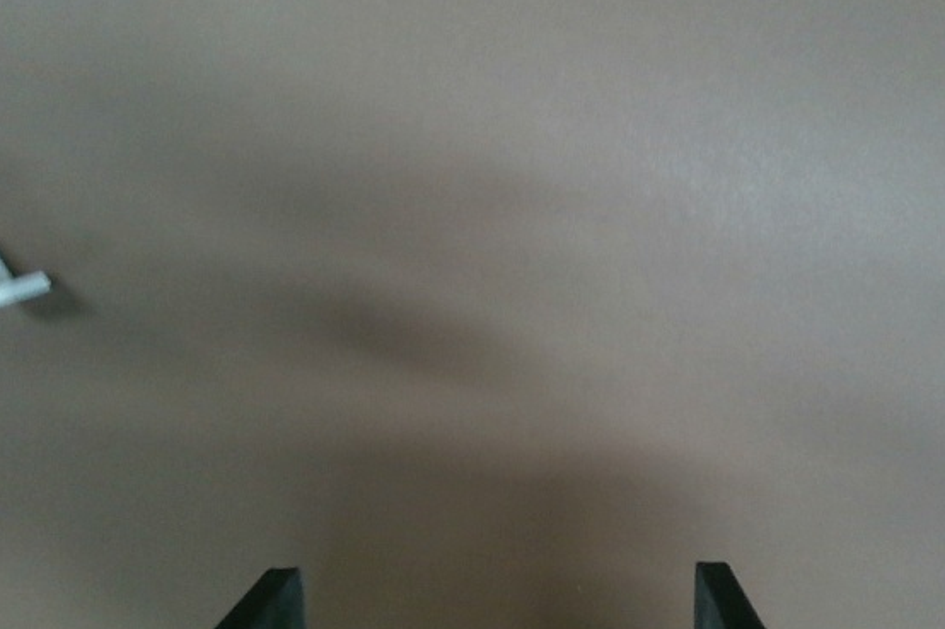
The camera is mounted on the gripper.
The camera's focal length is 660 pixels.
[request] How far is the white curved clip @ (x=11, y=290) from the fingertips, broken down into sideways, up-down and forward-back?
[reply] Move the gripper 23 cm to the left, 7 cm up and 14 cm forward.
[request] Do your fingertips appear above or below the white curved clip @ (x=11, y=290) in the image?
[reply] In the image, the fingertips are below the white curved clip @ (x=11, y=290).
